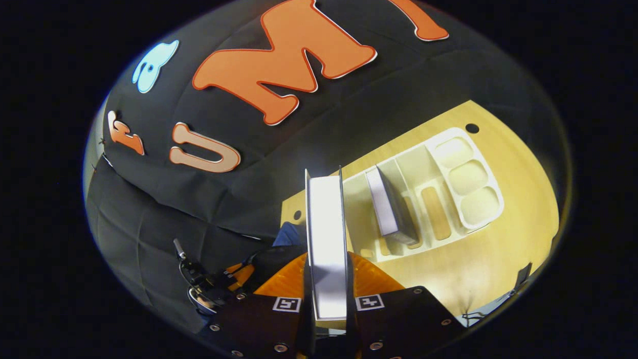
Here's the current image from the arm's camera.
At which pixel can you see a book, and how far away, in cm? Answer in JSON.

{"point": [326, 241], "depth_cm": 13.3}

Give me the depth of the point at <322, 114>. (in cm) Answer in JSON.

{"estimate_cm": 44.0}

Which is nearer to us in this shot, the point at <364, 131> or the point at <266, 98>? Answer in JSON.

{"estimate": "point at <266, 98>"}

